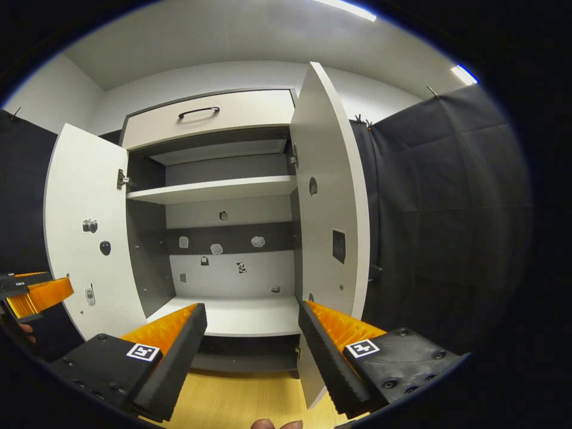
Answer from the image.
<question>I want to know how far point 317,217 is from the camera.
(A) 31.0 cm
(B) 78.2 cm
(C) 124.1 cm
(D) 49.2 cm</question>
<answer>(A) 31.0 cm</answer>
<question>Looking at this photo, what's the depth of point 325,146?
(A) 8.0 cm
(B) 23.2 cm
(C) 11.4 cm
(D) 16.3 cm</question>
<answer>(B) 23.2 cm</answer>
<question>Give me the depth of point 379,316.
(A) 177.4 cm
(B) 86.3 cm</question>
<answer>(B) 86.3 cm</answer>
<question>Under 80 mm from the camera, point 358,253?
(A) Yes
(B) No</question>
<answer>(B) No</answer>
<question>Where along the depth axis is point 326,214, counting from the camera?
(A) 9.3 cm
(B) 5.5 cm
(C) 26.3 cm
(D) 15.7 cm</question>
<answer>(C) 26.3 cm</answer>
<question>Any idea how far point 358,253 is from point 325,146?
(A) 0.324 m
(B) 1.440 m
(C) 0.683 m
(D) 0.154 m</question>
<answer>(D) 0.154 m</answer>
